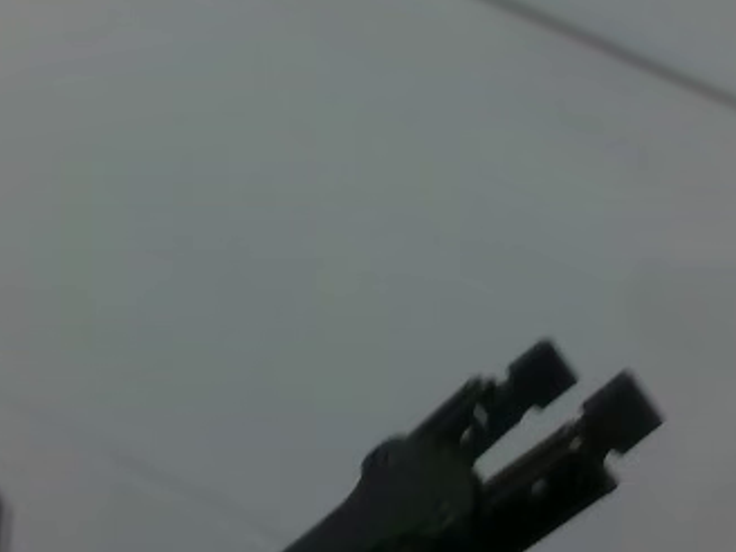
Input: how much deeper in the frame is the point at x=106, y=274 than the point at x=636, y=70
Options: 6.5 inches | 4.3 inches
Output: 6.5 inches
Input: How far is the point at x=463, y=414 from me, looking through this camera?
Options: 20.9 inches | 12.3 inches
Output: 20.9 inches
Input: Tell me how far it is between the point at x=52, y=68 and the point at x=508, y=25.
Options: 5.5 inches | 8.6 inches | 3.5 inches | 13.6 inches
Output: 8.6 inches
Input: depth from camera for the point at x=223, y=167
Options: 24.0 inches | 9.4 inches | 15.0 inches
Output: 24.0 inches
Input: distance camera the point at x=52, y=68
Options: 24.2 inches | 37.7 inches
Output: 24.2 inches
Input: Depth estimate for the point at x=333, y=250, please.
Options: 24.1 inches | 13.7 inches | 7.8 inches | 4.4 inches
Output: 24.1 inches
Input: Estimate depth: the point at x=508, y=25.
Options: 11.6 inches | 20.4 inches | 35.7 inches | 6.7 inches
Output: 20.4 inches
